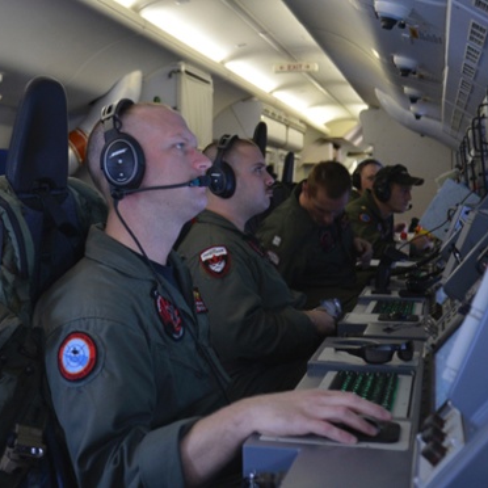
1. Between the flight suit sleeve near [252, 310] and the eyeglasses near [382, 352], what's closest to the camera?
the eyeglasses
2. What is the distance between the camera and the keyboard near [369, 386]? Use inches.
approx. 79.5 in
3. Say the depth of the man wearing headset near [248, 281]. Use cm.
approx. 269.7 cm
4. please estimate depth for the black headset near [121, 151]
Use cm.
approx. 205.3 cm
